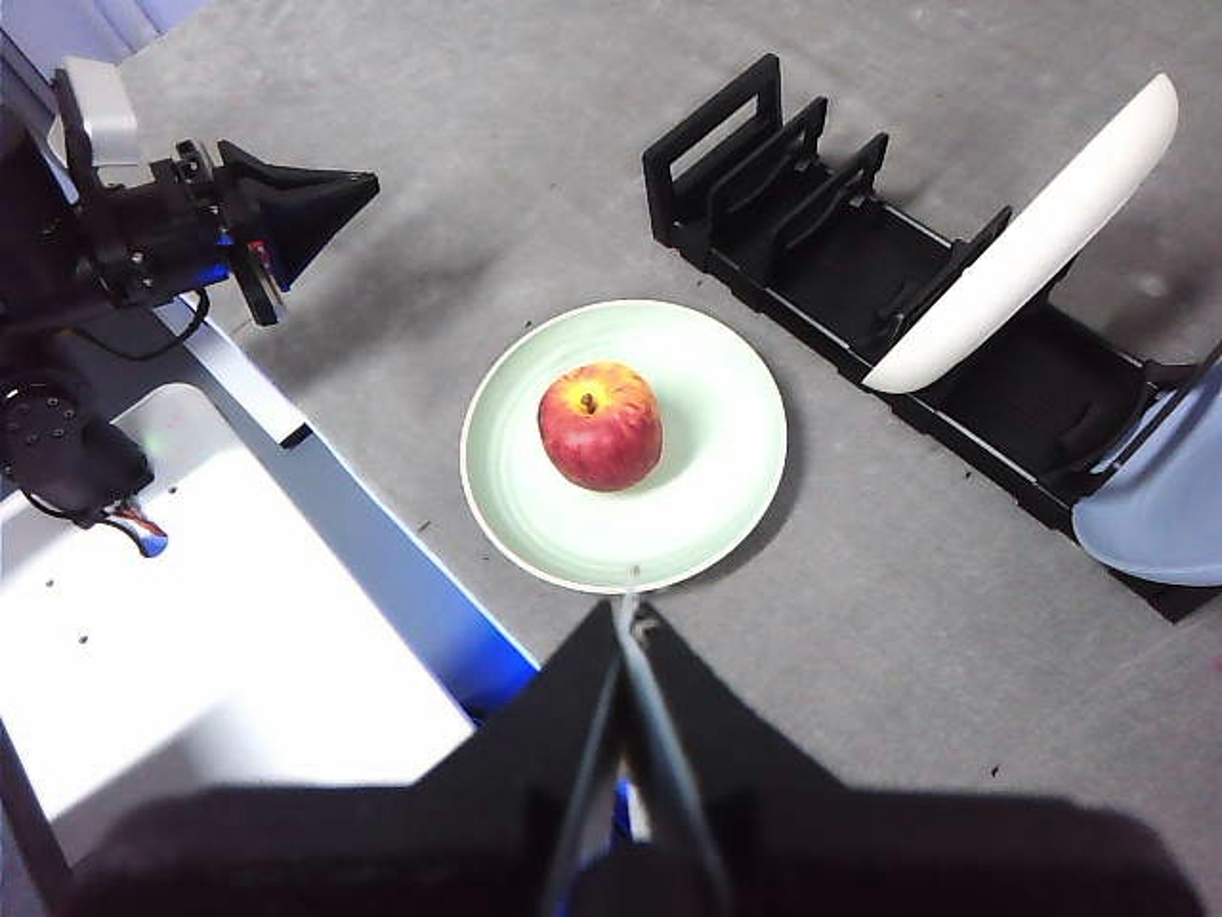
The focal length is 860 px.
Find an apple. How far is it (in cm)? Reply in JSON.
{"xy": [600, 419], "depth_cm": 47.5}
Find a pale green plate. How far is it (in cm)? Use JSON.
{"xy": [669, 526], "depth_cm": 51.3}
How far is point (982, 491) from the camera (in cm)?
50.4
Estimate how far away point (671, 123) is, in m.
0.660
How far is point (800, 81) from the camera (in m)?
0.662
